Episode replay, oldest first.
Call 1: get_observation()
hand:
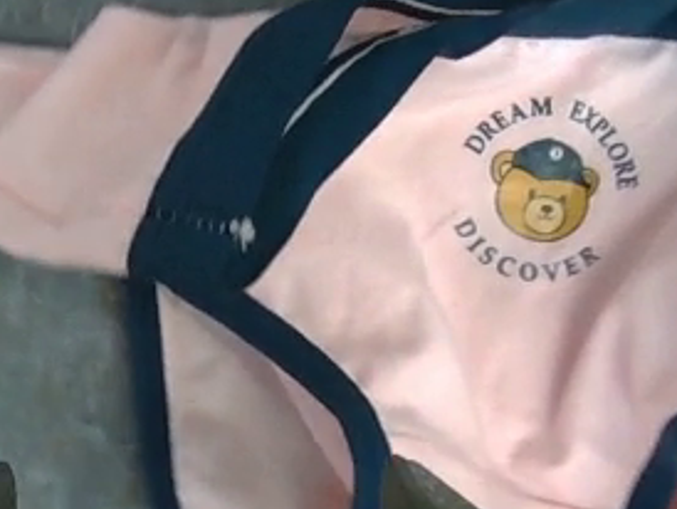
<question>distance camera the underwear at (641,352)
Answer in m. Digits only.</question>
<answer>0.20</answer>
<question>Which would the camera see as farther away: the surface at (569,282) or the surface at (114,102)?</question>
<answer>surface at (569,282)</answer>
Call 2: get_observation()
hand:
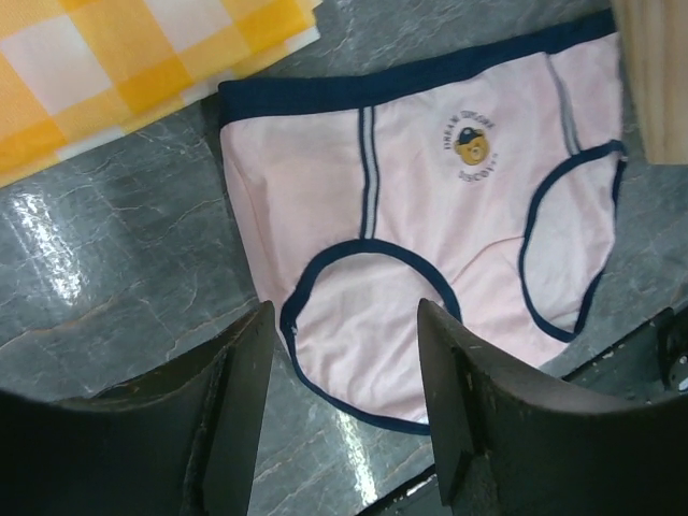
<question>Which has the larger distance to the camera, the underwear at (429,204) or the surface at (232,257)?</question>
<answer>underwear at (429,204)</answer>
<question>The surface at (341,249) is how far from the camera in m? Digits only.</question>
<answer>0.22</answer>
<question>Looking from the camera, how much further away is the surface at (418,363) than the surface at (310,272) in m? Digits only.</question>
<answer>0.05</answer>
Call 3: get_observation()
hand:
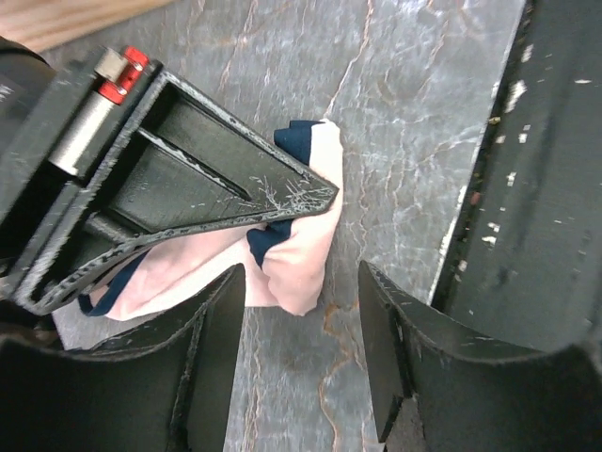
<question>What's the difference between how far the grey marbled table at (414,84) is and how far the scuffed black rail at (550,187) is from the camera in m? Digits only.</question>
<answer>0.03</answer>
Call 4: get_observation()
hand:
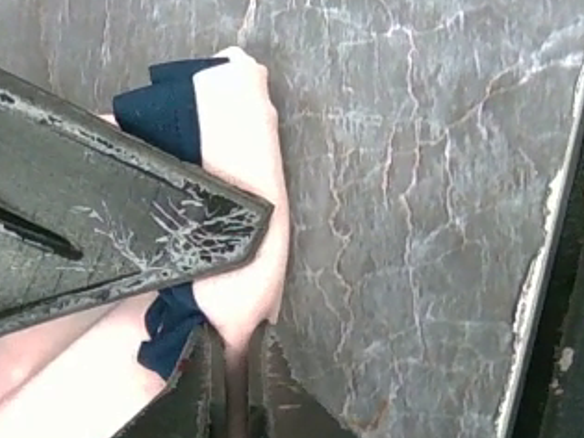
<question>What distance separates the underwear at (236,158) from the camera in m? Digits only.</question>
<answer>0.14</answer>
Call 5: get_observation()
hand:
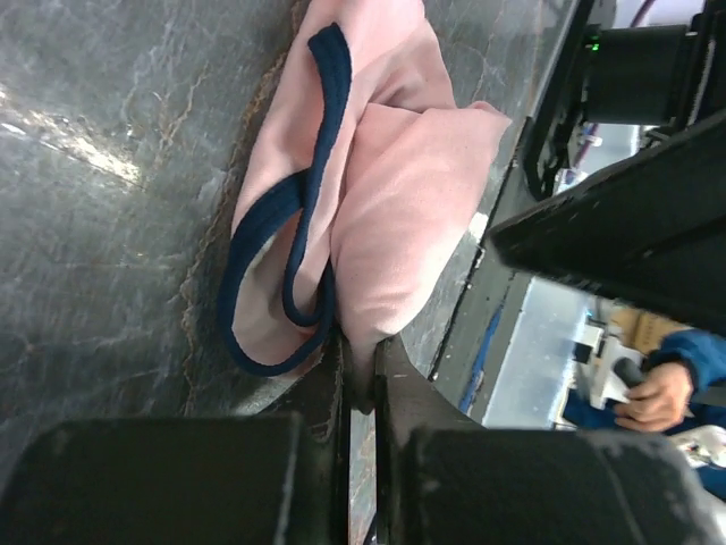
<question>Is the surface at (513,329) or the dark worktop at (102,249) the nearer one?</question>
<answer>dark worktop at (102,249)</answer>
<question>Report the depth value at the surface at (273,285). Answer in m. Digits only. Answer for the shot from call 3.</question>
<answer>0.16</answer>
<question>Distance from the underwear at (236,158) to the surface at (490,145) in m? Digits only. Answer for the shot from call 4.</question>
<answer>0.05</answer>
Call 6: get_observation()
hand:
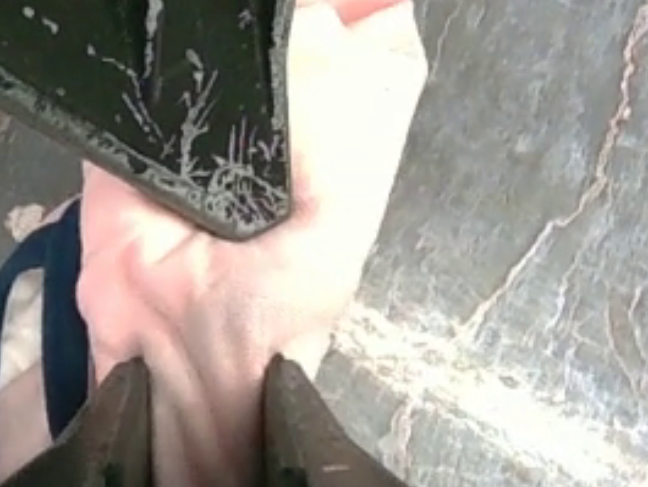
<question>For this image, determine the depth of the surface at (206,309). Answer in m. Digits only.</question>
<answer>0.14</answer>
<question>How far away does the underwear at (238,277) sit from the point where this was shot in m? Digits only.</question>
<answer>0.14</answer>
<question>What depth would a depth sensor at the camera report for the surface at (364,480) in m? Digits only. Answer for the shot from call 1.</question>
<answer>0.18</answer>
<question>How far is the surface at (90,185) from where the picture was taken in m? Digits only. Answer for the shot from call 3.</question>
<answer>0.13</answer>
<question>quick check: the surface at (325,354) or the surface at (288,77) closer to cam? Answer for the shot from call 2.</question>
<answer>surface at (288,77)</answer>
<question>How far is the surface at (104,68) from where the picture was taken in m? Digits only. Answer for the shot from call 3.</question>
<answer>0.12</answer>
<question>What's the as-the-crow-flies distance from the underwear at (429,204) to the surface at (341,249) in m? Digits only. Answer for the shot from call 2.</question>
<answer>0.06</answer>
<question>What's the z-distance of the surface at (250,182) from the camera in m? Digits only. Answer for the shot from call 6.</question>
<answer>0.14</answer>
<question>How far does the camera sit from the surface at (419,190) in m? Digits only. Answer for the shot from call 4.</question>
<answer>0.14</answer>
